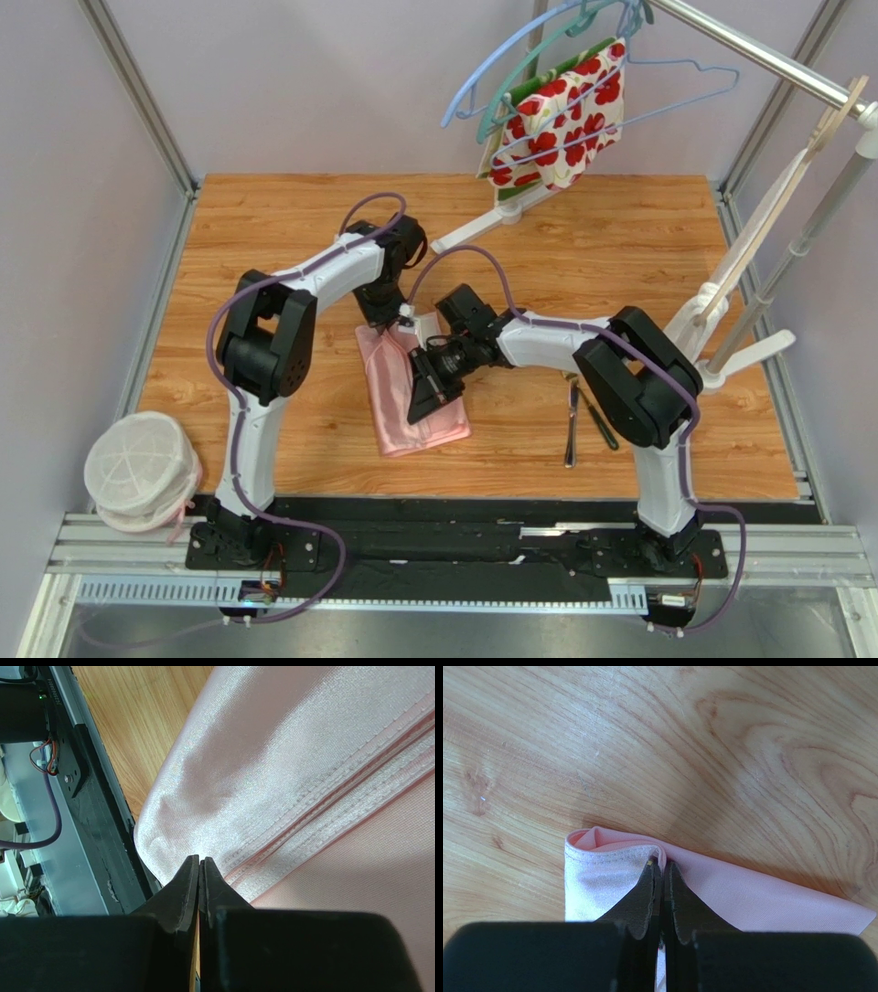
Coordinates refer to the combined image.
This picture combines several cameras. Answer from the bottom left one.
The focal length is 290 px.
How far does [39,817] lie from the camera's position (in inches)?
21.65

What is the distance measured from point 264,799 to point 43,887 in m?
0.765

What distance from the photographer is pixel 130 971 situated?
30 millimetres

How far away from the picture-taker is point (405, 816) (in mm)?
105

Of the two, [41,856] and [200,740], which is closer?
[200,740]

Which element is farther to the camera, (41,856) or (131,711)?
(41,856)

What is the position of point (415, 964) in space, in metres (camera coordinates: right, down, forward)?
(0.075, 0.052, 0.116)

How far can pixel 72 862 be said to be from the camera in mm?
445

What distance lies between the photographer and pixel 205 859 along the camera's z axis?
137 millimetres

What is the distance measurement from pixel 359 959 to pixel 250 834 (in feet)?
0.395

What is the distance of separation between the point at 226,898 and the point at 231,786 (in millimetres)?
75

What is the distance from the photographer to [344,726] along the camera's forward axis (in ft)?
0.361

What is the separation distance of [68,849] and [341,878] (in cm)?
42.2

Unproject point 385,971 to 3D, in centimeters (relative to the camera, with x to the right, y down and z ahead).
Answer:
(1.7, 1.5, 3.1)

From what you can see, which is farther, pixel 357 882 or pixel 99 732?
pixel 99 732

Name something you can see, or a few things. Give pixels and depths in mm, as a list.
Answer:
- stacked hems (321, 796): 122 mm

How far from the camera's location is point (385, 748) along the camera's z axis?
10.2 centimetres

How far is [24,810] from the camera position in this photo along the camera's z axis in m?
0.664
